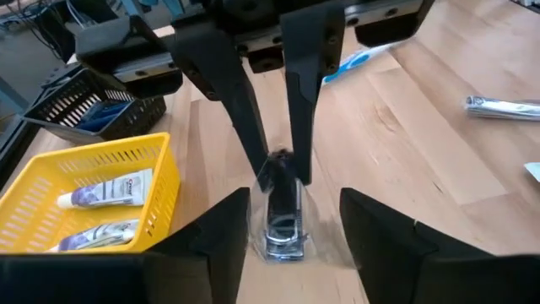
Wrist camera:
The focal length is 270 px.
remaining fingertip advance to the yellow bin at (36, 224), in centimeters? About 12.2 cm, forward only.
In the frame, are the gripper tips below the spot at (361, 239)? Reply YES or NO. NO.
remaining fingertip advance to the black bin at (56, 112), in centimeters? About 27.0 cm, forward only.
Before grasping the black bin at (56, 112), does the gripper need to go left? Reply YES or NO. YES.
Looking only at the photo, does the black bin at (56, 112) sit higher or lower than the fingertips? In the photo, the black bin at (56, 112) appears higher than the fingertips.
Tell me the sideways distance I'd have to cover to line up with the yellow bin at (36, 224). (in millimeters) My estimate is 235 mm left.
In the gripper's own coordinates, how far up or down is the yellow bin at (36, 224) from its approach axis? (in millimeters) It's 95 mm down.
